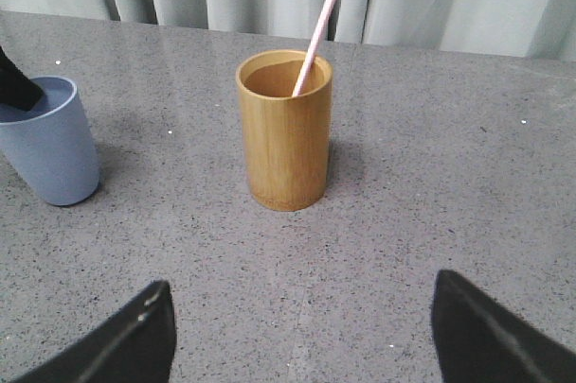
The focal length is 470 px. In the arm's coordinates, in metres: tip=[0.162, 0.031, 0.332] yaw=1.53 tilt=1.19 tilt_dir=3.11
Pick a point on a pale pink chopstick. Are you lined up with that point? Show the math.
Pale pink chopstick: at (301, 73)
Going straight down, the gripper lands: below the picture
Error right in the picture ~ -0.005 m
Error up in the picture ~ 0.303 m
Picture right, in the arm's axes = (cos(yaw), sin(yaw)) = (cos(1.53), sin(1.53)) = (0.041, 0.999)
Picture up, in the arm's axes = (-sin(yaw), cos(yaw)) = (-0.999, 0.041)
Move = error right * picture right + error up * picture up = -0.005 * (0.041, 0.999) + 0.303 * (-0.999, 0.041) = (-0.303, 0.007) m
Goal = tip + move = (0.162, 0.031) + (-0.303, 0.007) = (-0.141, 0.038) m
Length of the move = sqrt((-0.303)**2 + 0.007**2) = 0.303 m
Lined up (within 0.02 m)? 0.303 >= 0.02, so no
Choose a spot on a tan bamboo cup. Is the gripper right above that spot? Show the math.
Tan bamboo cup: at (285, 128)
Going straight down, the gripper lands: below the picture
Error right in the picture ~ -0.020 m
Error up in the picture ~ 0.242 m
Picture right, in the arm's axes = (cos(yaw), sin(yaw)) = (cos(1.53), sin(1.53)) = (0.041, 0.999)
Picture up, in the arm's axes = (-sin(yaw), cos(yaw)) = (-0.999, 0.041)
Move = error right * picture right + error up * picture up = -0.020 * (0.041, 0.999) + 0.242 * (-0.999, 0.041) = (-0.243, -0.010) m
Goal = tip + move = (0.162, 0.031) + (-0.243, -0.010) = (-0.081, 0.021) m
Length of the move = sqrt((-0.243)**2 + (-0.010)**2) = 0.243 m
Lined up (within 0.02 m)? 0.243 >= 0.02, so no
